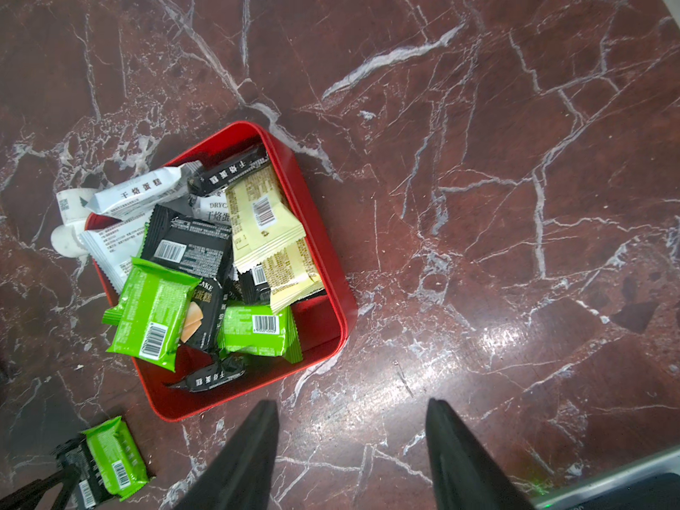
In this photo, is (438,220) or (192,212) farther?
(192,212)

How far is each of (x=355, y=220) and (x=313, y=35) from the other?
0.163 m

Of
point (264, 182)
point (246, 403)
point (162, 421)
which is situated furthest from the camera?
point (162, 421)

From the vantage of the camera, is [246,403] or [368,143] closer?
[368,143]

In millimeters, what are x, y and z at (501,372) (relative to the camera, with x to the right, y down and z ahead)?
(141, 95, 246)

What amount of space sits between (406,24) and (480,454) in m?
0.292

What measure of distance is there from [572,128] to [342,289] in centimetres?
22.3

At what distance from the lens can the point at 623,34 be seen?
8.29 inches

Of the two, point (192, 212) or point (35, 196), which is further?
point (35, 196)

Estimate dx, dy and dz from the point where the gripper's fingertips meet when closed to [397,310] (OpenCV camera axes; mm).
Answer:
(49, -2, 166)

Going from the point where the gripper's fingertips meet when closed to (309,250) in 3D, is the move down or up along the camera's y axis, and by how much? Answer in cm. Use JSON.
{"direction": "up", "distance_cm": 5.3}

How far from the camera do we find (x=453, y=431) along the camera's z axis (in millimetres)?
76

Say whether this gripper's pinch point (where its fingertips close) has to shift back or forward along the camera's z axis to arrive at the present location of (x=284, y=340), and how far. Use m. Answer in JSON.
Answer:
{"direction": "forward", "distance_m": 0.148}

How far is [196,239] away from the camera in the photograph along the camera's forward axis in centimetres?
24.6

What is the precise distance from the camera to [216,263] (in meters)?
0.237

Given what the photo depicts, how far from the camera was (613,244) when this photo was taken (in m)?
0.221

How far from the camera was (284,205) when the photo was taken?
214mm

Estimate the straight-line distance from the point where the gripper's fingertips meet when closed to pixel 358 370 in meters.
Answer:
0.186

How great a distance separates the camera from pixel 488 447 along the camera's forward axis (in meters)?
0.252

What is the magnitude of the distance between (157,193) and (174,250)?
45mm

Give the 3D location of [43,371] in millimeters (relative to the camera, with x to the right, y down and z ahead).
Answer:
(-355, 130, 358)

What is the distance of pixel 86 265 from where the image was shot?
335mm

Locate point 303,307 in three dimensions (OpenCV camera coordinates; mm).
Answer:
(-34, 47, 278)

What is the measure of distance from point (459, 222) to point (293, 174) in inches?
5.84

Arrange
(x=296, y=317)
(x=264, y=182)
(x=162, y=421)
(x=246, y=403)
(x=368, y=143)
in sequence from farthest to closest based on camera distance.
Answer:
(x=162, y=421) → (x=246, y=403) → (x=296, y=317) → (x=368, y=143) → (x=264, y=182)

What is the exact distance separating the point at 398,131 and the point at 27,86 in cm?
42.5

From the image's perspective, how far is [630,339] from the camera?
0.223m
